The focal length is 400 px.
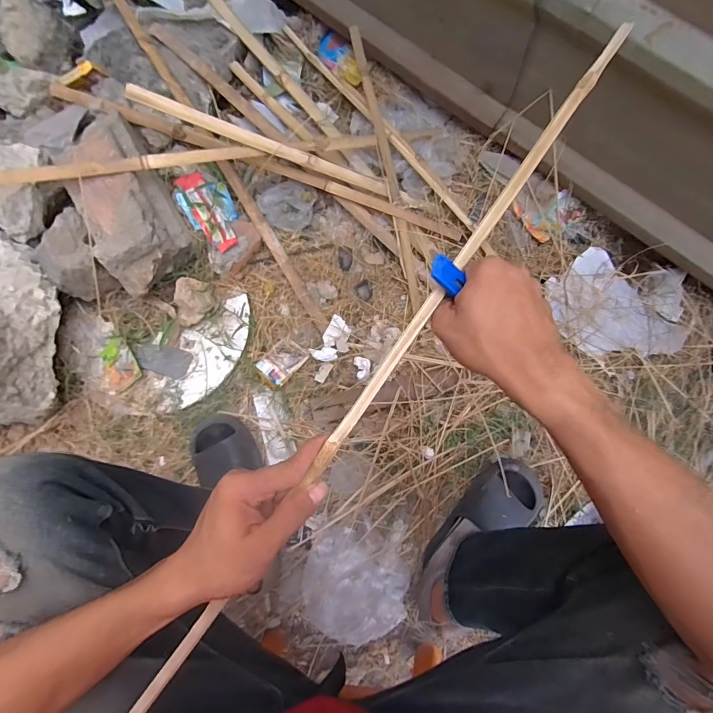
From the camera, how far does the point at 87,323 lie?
838mm

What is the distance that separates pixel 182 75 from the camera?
0.89m

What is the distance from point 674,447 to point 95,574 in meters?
0.93

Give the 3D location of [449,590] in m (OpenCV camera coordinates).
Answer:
(0.148, 0.368, 0.602)

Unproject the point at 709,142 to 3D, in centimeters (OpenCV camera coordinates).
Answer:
(60.9, -36.7, 67.0)

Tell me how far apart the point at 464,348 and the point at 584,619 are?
0.27 m

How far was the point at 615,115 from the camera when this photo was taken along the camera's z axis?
0.71 metres

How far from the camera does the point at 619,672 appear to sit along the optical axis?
28.2 centimetres

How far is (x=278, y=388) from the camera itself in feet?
2.69

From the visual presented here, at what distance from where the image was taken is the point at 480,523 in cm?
68.4

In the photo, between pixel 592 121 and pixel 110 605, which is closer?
pixel 110 605

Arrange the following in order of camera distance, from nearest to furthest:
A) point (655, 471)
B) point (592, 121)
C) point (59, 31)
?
point (655, 471) < point (592, 121) < point (59, 31)

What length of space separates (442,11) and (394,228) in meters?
0.42

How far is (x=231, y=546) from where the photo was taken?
0.938ft

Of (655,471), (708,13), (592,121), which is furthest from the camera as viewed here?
(592,121)

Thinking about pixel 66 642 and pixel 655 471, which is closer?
pixel 655 471

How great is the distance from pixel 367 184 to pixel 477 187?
24.6cm

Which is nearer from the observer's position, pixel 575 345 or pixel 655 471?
pixel 655 471

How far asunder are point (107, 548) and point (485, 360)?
371mm

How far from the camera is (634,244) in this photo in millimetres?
874

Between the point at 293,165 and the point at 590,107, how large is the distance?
23.43 inches

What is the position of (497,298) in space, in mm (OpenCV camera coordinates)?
(109, -44, 302)

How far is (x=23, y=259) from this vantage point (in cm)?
76.3
